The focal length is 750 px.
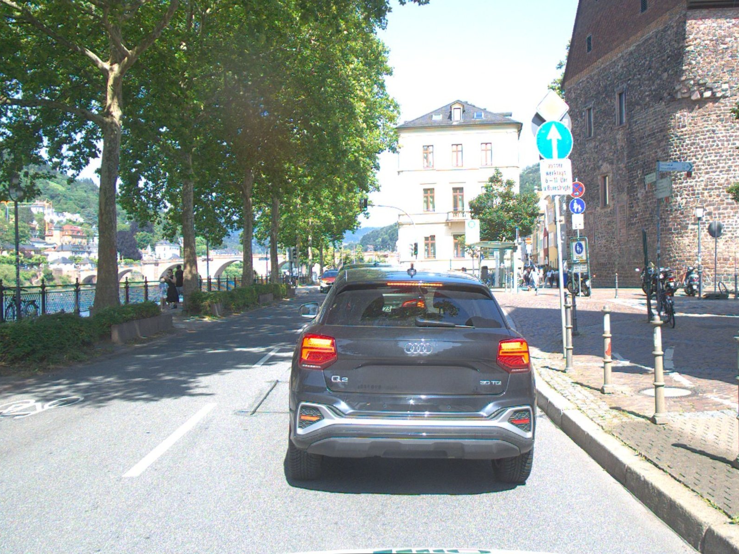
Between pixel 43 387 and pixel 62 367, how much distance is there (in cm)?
207

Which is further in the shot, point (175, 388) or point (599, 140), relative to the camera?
point (599, 140)

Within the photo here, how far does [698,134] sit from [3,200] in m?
32.9

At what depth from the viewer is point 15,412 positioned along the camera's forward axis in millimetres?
8896

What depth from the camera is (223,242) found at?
49322 mm

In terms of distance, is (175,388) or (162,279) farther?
(162,279)

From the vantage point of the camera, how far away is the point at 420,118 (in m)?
70.3

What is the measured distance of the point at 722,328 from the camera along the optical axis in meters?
15.2

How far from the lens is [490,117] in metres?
68.8

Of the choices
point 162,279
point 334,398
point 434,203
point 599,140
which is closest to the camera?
point 334,398

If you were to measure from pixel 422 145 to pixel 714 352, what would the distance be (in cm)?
5951

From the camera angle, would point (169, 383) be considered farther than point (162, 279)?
No

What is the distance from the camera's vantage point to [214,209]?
160ft

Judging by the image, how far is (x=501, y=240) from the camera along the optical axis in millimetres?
43797

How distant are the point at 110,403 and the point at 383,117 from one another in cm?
3240

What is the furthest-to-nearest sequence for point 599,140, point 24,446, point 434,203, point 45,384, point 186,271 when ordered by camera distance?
1. point 434,203
2. point 599,140
3. point 186,271
4. point 45,384
5. point 24,446

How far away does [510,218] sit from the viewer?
4301cm

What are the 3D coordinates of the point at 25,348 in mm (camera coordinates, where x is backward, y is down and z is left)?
(-12278, 1107, 5569)

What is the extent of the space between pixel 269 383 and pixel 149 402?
5.14 ft

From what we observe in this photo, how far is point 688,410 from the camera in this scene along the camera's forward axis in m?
6.89

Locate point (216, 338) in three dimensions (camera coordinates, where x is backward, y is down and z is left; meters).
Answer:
(-18.32, 1.42, 3.73)

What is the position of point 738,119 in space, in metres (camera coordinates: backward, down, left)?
(-19.73, -4.04, -9.93)

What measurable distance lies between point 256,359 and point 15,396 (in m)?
3.74
